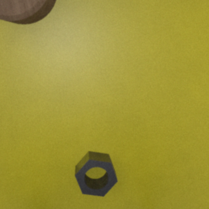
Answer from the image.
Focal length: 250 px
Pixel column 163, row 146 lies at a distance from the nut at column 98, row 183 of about 34mm.
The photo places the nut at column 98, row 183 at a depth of 113mm.
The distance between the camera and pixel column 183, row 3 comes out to 100mm.
